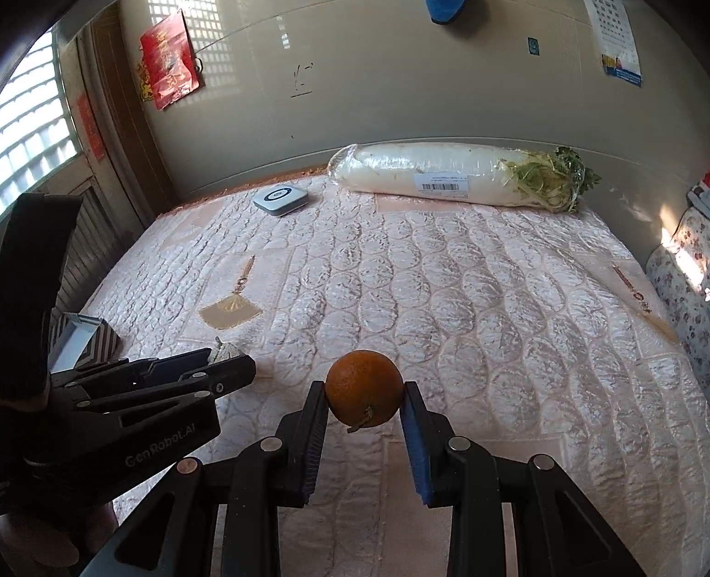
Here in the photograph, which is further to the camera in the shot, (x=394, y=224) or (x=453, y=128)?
(x=453, y=128)

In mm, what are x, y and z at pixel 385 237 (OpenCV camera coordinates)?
(30, -51, 281)

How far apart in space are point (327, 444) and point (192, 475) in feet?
0.32

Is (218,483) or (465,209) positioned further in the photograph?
(465,209)

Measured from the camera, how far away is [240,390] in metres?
0.18

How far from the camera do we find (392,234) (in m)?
0.28

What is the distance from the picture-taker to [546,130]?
0.51 m

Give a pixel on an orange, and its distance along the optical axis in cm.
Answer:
[364, 388], 9.9 cm

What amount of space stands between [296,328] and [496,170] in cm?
25.1

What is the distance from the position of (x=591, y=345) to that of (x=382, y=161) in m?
0.28

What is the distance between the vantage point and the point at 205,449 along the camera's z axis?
145 mm

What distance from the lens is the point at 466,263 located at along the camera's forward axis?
0.23 m

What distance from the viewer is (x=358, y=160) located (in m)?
0.33

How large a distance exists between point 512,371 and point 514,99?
673 millimetres

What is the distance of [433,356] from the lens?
171 mm

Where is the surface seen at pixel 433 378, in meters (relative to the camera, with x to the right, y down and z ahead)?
(0.047, 0.053, 0.159)

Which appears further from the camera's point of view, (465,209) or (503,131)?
(503,131)

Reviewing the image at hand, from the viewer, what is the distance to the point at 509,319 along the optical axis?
179 mm
